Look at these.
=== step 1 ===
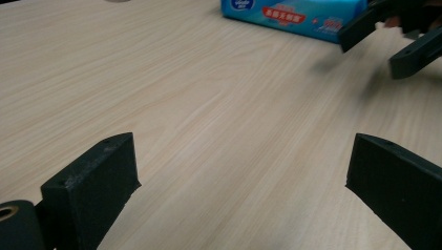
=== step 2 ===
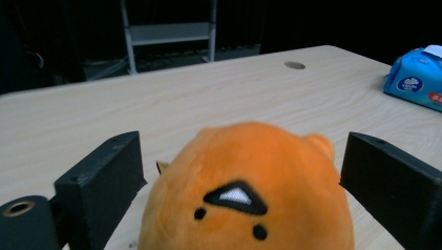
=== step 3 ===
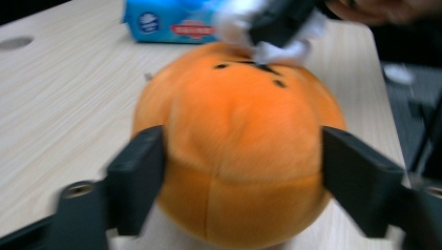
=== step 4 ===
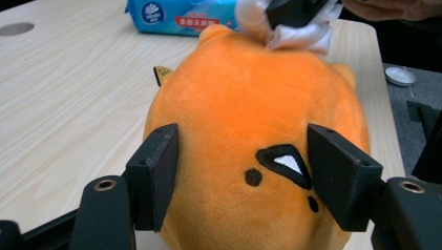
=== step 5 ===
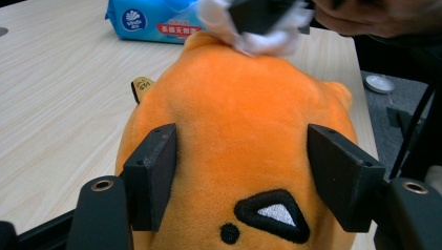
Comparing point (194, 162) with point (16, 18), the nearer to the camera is point (194, 162).
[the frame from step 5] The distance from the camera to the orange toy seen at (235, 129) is 85 mm.
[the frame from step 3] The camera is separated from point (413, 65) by 1273 mm.
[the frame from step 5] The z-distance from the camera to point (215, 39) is 101 mm.
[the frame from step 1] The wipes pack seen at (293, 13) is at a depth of 310 mm.
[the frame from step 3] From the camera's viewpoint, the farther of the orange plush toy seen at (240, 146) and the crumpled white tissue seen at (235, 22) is the crumpled white tissue.
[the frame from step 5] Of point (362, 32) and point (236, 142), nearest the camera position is point (236, 142).
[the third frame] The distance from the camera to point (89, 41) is 347 mm.
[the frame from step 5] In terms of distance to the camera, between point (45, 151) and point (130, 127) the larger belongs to point (45, 151).
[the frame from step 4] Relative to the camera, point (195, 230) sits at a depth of 79 mm.
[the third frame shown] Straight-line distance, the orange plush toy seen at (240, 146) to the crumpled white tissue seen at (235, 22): 63 mm.
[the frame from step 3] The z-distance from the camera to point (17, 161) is 188 mm.
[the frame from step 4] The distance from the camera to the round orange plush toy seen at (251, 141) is 84 mm.
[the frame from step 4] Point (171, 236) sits 87 mm from the camera.
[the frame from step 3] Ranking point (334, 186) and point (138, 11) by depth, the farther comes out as point (138, 11).
